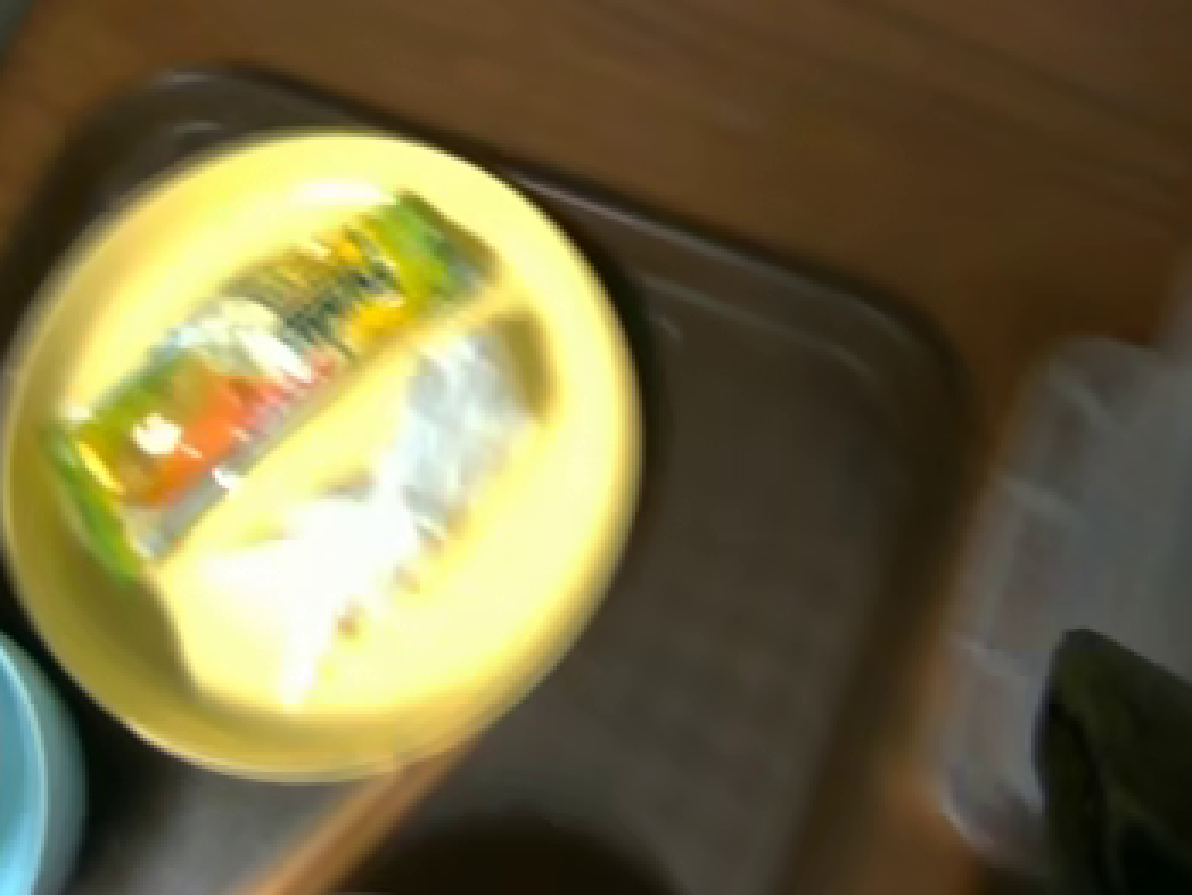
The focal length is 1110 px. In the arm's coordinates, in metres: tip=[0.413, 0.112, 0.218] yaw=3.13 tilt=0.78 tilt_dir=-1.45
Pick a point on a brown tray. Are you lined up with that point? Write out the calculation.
Brown tray: at (674, 763)
Going straight down, the gripper lands at: (599, 732)
Error right in the image ≈ 0.019 m
Error up in the image ≈ -0.008 m
Image right, in the arm's axes = (cos(yaw), sin(yaw)) = (cos(3.13), sin(3.13)) = (-1.000, 0.012)
Image up, in the arm's axes = (-sin(yaw), cos(yaw)) = (-0.012, -1.000)
Move = error right * image right + error up * image up = 0.019 * (-1.000, 0.012) + (-0.008) * (-0.012, -1.000) = (-0.019, 0.008) m
New position = tip + move = (0.413, 0.112) + (-0.019, 0.008) = (0.394, 0.120) m
Length of the move = sqrt((-0.019)^2 + 0.008^2) = 0.021 m
Lined up (within 0.02 m)? 0.021 >= 0.02, so no
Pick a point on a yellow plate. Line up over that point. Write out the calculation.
Yellow plate: at (438, 671)
Going straight down, the gripper lands at: (599, 732)
Error right in the image ≈ -0.043 m
Error up in the image ≈ 0.016 m
Image right, in the arm's axes = (cos(yaw), sin(yaw)) = (cos(3.13), sin(3.13)) = (-1.000, 0.012)
Image up, in the arm's axes = (-sin(yaw), cos(yaw)) = (-0.012, -1.000)
Move = error right * image right + error up * image up = -0.043 * (-1.000, 0.012) + 0.016 * (-0.012, -1.000) = (0.043, -0.017) m
New position = tip + move = (0.413, 0.112) + (0.043, -0.017) = (0.456, 0.095) m
Length of the move = sqrt(0.043^2 + (-0.017)^2) = 0.046 m
Lined up before moving (within 0.02 m)? 0.046 >= 0.02, so no
